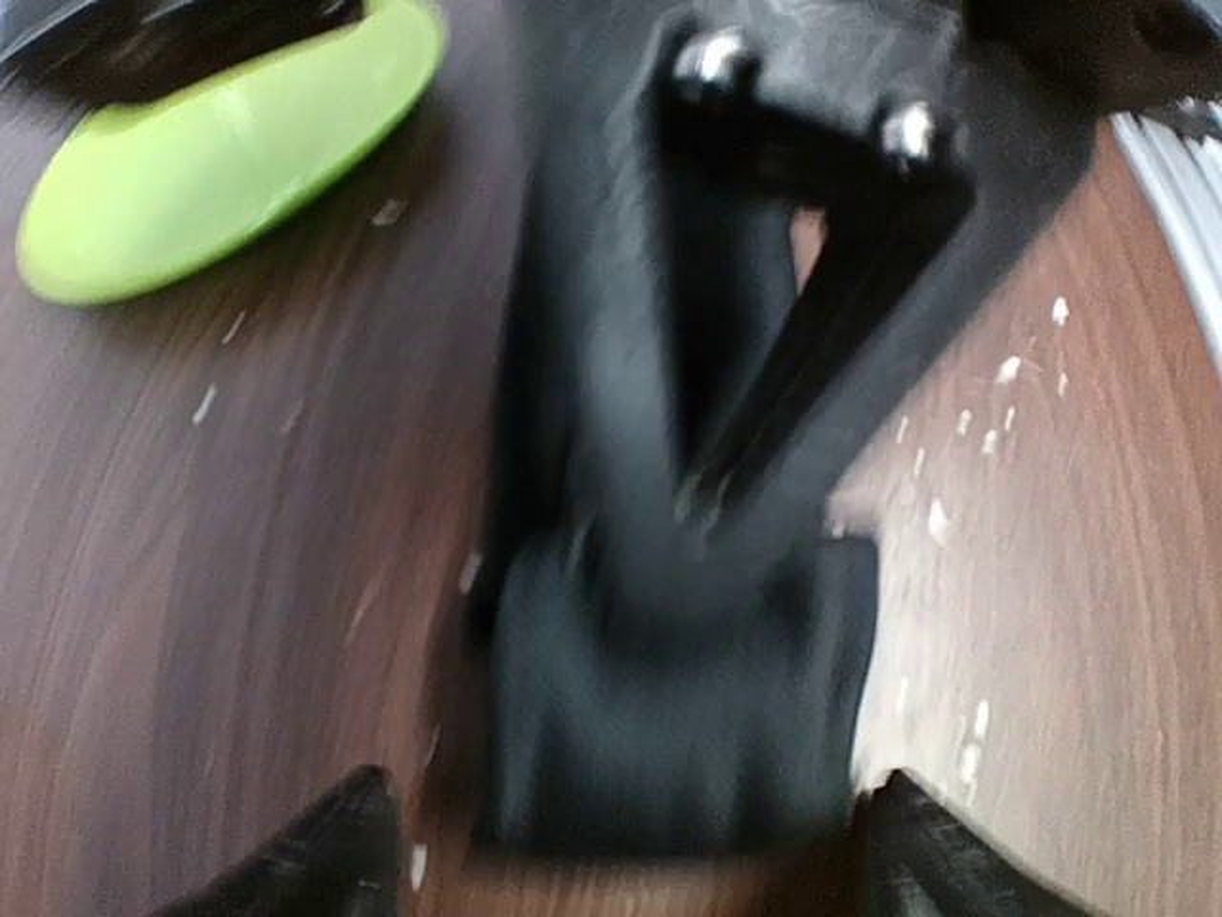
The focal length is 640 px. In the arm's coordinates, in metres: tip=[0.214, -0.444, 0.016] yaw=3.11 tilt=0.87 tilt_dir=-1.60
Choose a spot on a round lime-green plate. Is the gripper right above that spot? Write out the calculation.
Round lime-green plate: at (163, 186)
Going straight down, the gripper lands at: (634, 811)
Error right in the picture ≈ -0.152 m
Error up in the picture ≈ 0.158 m
Picture right, in the arm's axes = (cos(yaw), sin(yaw)) = (cos(3.11), sin(3.11)) = (-1.000, 0.032)
Picture up, in the arm's axes = (-sin(yaw), cos(yaw)) = (-0.032, -1.000)
Move = error right · picture right + error up · picture up = -0.152 · (-1.000, 0.032) + 0.158 · (-0.032, -1.000) = (0.147, -0.163) m
Target = tip + move = (0.214, -0.444) + (0.147, -0.163) = (0.361, -0.607) m
Distance to move = √(0.147² + (-0.163)²) = 0.219 m
Lined up (within 0.02 m)? 0.219 ≥ 0.02, so no
